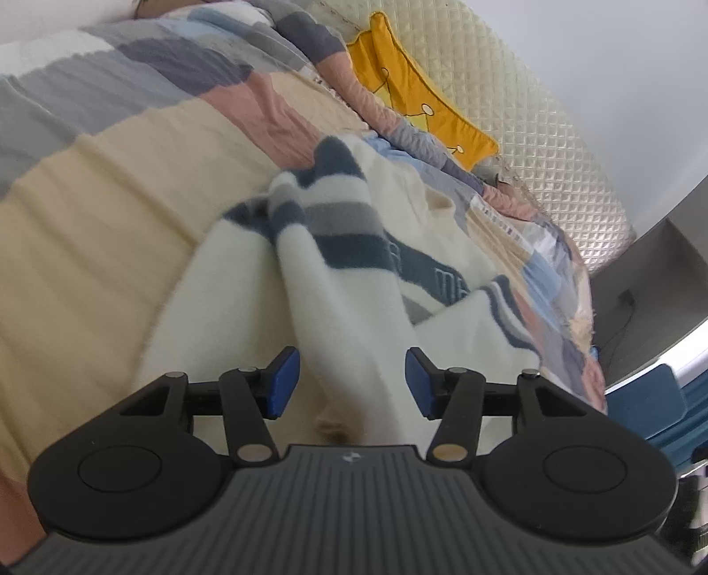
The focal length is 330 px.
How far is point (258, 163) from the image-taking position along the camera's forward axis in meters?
0.36

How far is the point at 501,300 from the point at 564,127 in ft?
3.45

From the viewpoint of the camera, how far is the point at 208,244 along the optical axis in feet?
0.72

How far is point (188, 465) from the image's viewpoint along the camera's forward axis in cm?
5.4

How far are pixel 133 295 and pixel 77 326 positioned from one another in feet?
0.15

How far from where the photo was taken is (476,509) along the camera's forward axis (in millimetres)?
45

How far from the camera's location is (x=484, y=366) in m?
0.35

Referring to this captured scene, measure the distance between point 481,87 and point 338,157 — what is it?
1.01 metres

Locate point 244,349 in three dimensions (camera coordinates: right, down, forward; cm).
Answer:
(-6.9, 4.3, 20.1)

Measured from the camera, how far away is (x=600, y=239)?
50.52 inches

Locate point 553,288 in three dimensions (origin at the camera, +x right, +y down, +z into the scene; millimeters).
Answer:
(609, 20, 887)

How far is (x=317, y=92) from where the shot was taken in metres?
0.62

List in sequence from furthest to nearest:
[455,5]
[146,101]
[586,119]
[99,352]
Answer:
[586,119]
[455,5]
[146,101]
[99,352]

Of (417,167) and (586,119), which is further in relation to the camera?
(586,119)

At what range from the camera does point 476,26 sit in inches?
34.58

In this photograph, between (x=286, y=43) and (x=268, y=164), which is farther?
(x=286, y=43)

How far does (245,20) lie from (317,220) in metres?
0.63

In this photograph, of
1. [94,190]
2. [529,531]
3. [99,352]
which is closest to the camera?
[529,531]

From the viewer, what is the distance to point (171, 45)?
0.36 metres

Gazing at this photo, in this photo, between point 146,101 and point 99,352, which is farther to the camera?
point 146,101

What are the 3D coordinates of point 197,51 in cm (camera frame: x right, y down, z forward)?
(-25.4, -37.4, 40.0)

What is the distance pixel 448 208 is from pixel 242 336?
49.9 centimetres

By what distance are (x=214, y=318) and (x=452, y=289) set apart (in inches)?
13.39
